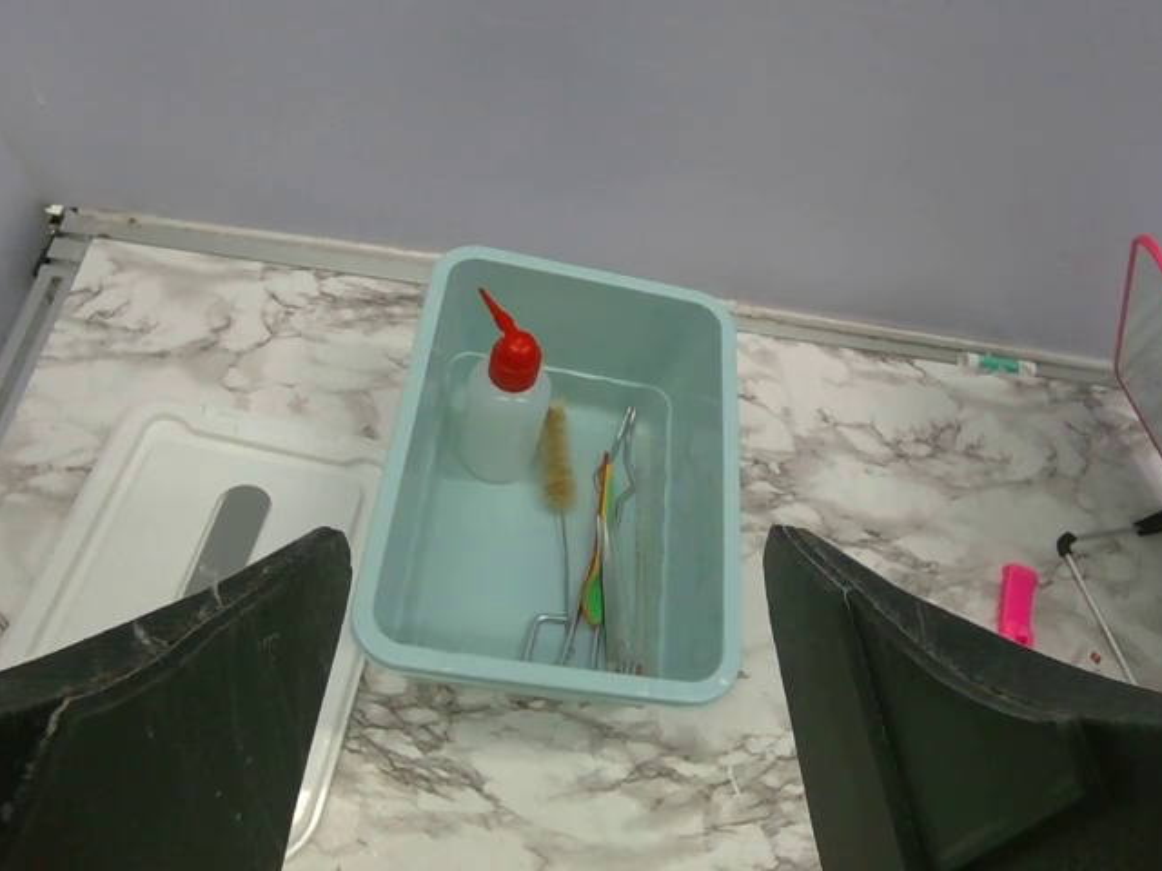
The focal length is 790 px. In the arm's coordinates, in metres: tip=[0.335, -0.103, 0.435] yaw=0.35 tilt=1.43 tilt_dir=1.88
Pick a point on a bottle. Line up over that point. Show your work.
Bottle: pixel (509, 391)
Spot straight below the gripper: (432, 812)
Offset right in the image ≈ 0.021 m
Offset up in the image ≈ 0.244 m
Image right, in the arm's axes = (cos(yaw), sin(yaw)) = (cos(0.35), sin(0.35)) = (0.939, 0.343)
Image up, in the arm's axes = (-sin(yaw), cos(yaw)) = (-0.343, 0.939)
Move = offset right × image right + offset up × image up = 0.021 × (0.939, 0.343) + 0.244 × (-0.343, 0.939) = (-0.064, 0.236) m
Goal = tip + move = (0.335, -0.103) + (-0.064, 0.236) = (0.271, 0.133) m
Distance to move = √((-0.064)² + 0.236²) = 0.245 m
Already lined up (within 0.02 m)? 0.245 ≥ 0.02, so no
